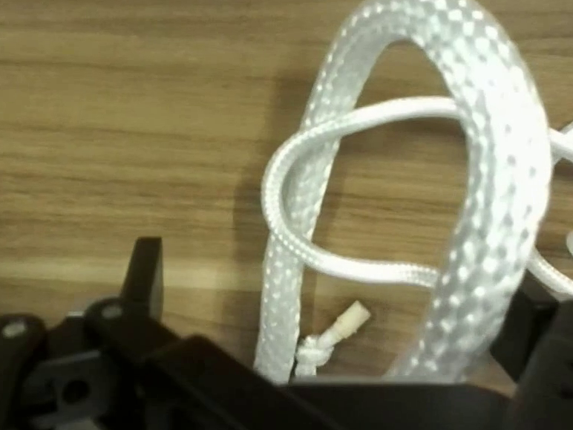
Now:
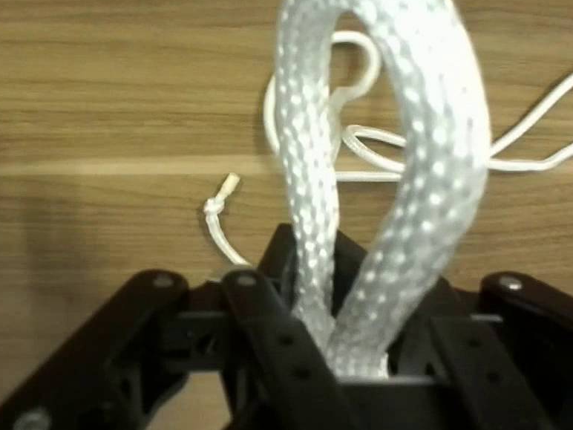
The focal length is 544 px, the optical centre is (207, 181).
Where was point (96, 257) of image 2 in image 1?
hidden
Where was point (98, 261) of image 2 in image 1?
hidden
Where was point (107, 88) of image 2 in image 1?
[155, 143]
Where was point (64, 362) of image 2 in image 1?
on the gripper
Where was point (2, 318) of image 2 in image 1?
out of view
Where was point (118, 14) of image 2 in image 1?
[181, 20]
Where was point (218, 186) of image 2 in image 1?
[332, 318]
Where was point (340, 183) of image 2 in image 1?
hidden
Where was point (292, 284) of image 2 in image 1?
on the gripper
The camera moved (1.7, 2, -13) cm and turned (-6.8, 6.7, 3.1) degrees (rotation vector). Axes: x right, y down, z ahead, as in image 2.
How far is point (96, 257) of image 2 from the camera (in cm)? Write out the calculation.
In image 1: hidden, so can't triangulate
Depth ≈ 34.3 cm
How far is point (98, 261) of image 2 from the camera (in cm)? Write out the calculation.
In image 1: hidden, so can't triangulate
Depth ≈ 34.4 cm
